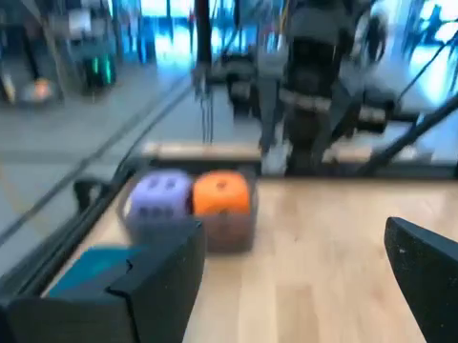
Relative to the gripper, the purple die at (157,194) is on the left.
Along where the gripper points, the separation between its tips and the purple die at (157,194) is 31 centimeters.
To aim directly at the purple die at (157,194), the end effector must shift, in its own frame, down.
